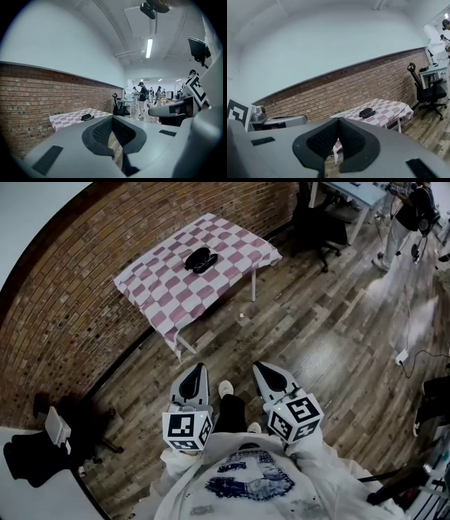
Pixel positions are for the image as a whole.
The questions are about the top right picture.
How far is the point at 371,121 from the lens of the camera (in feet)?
2.01

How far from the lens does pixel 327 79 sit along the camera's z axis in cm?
117.3

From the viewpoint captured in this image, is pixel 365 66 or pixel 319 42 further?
pixel 365 66

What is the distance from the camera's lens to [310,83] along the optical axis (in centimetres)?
115.7

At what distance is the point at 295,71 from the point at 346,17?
1.43 meters

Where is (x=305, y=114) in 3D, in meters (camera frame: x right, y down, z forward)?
(-0.555, 0.426, 1.138)

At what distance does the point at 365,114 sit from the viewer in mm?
751

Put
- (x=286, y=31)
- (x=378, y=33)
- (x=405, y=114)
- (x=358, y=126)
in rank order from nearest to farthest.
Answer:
(x=358, y=126)
(x=405, y=114)
(x=286, y=31)
(x=378, y=33)

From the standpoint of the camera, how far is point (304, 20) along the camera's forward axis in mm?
986

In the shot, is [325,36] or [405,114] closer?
[405,114]

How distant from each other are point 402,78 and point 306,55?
1938mm

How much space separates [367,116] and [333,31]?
1390mm

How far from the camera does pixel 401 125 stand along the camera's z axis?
1.20m

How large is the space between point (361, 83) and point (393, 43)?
1163 mm

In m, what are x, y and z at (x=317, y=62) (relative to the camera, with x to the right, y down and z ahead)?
(-0.317, -0.405, 1.028)

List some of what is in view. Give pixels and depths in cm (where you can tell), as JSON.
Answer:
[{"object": "glasses case", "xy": [367, 112]}, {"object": "table", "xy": [393, 113], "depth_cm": 57.6}]

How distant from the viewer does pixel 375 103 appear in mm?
997

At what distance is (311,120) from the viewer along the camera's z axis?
3.737ft
